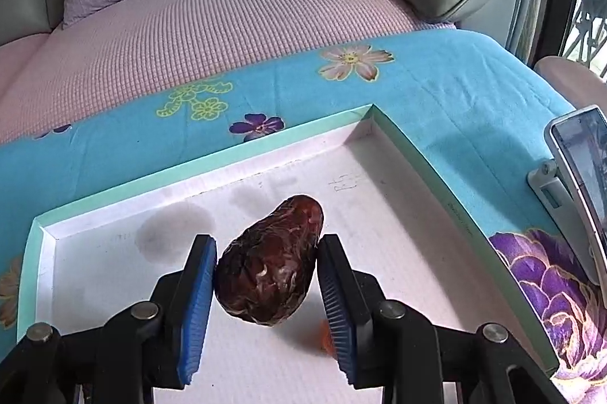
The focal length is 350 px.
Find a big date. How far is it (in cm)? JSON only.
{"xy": [270, 265], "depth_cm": 10.6}
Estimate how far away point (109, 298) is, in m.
0.217
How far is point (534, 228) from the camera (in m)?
0.189
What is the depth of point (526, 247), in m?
0.181
